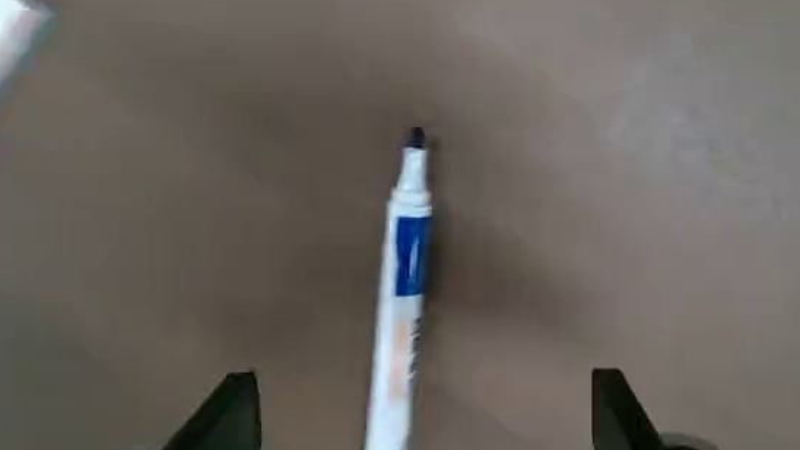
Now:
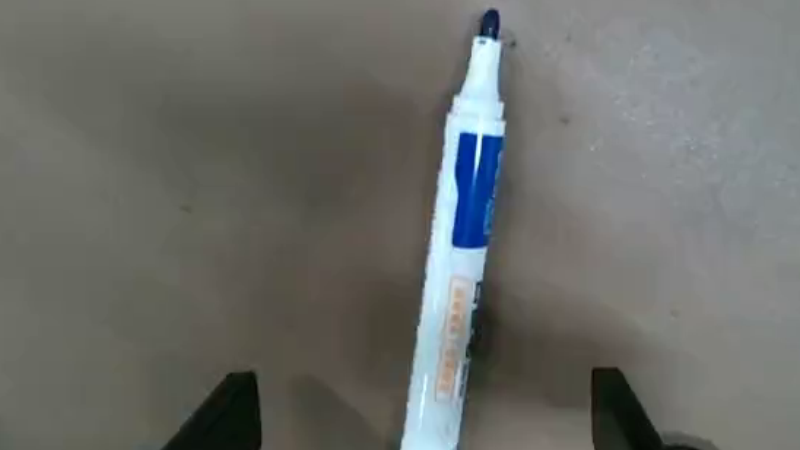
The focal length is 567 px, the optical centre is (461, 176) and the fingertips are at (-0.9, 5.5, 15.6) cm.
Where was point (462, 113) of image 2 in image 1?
[398, 201]
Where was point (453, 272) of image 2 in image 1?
[397, 314]
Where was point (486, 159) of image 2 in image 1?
[419, 234]
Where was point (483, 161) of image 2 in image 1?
[417, 236]
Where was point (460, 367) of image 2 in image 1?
[406, 380]
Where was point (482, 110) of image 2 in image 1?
[413, 200]
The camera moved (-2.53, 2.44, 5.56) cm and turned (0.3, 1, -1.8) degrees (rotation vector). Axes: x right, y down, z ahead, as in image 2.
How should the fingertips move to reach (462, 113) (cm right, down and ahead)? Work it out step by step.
In image 1: (398, 201)
Lens distortion: small
With the camera's turn undone = (398, 201) rotated by (-0.3, -1, 1.8) degrees = (387, 202)
Disparity in y = 202 - 113 = 89 px
Pixels from centre = 202 - 176 = 26 px
Depth = (focal length * move down - pixels from centre * move ahead) / disparity = (567 * 2.44 - 26 * 5.56) / 89 = (1383.48 - 144.56) / 89 = 1238.92 / 89 = 13.9 cm
Right of the camera = (x - centre x) * depth / focal length = (462 - 461) * 13.9 / 567 = 0.0 cm
Down from the camera = (y - centre y) * depth / focal length = (113 - 176) * 13.9 / 567 = -1.5 cm
From the fingertips = (right, down, depth) - fingertips = (0.0, -1.5, 13.9) - (-0.9, 5.5, 15.6) = (0.9, -7.0, -1.7) cm
Is that point where the fingertips would close? no
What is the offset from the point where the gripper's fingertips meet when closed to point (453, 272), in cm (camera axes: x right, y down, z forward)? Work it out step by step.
In image 1: (397, 314)
Lens distortion: small
With the camera's turn undone = (397, 314) rotated by (-0.3, -1, 1.8) degrees = (383, 315)
Disparity in x = 383 - 453 = -70 px
Pixels from centre = 383 - 461 = -78 px
Depth = (focal length * move right - pixels from centre * move ahead) / disparity = (567 * (-2.53) - (-78) * 5.56) / (-70) = (-1434.51 - (-433.68)) / (-70) = -1000.83 / (-70) = 14.3 cm
Right of the camera = (x - centre x) * depth / focal length = (453 - 461) * 14.3 / 567 = -0.2 cm
Down from the camera = (y - centre y) * depth / focal length = (272 - 176) * 14.3 / 567 = 2.4 cm
From the fingertips = (right, down, depth) - fingertips = (-0.2, 2.4, 14.3) - (-0.9, 5.5, 15.6) = (0.7, -3.1, -1.3) cm
Is that point where the fingertips would close? no
